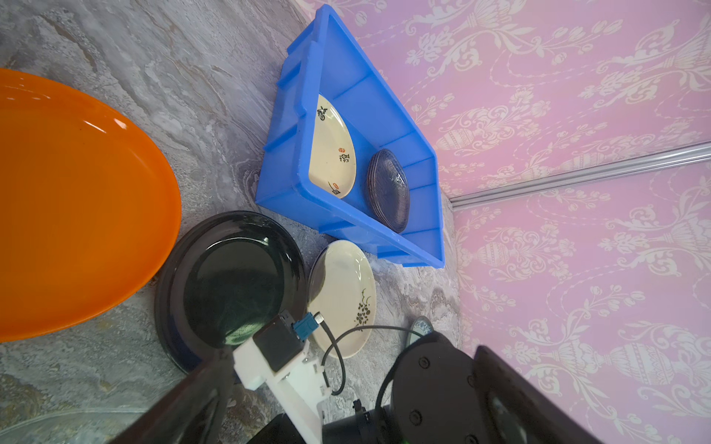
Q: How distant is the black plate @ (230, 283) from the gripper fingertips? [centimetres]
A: 19.0 cm
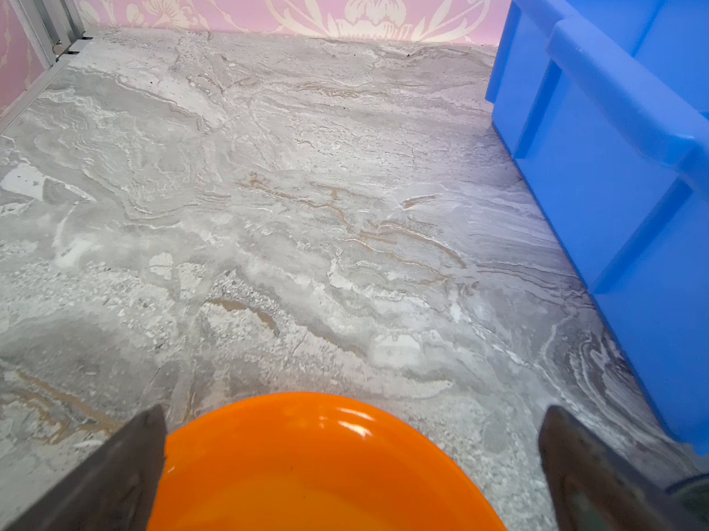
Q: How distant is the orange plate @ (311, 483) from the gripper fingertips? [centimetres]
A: 5.4 cm
